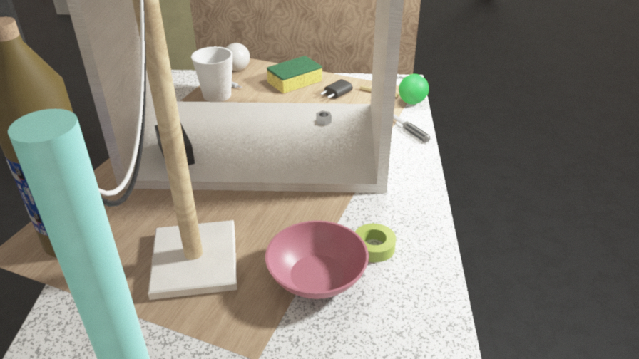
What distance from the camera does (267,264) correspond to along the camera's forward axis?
69.6 centimetres

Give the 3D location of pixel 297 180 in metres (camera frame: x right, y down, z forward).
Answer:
(-0.033, 0.002, 0.869)

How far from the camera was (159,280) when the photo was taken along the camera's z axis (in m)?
0.708

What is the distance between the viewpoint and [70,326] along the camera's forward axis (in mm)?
670

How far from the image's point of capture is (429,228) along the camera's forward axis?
0.806 meters

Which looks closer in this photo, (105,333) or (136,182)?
(105,333)

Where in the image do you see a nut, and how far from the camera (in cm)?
[324, 117], 99.2 cm

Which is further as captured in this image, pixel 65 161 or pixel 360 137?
pixel 360 137

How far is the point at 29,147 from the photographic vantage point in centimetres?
23.0

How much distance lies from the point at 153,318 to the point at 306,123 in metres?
0.454

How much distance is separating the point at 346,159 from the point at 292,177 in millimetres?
96

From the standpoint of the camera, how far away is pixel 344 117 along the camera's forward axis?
40.16 inches

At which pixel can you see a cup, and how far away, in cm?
(214, 73), 105.2 cm

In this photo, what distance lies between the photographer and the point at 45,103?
637 mm

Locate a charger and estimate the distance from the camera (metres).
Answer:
(337, 89), 1.098 metres

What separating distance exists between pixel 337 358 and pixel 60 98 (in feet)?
1.426

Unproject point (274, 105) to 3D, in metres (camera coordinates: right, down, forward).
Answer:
(-0.083, -0.137, 1.054)

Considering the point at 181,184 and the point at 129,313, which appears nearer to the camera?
the point at 129,313

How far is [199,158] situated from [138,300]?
11.22 inches

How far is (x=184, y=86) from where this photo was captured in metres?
1.151
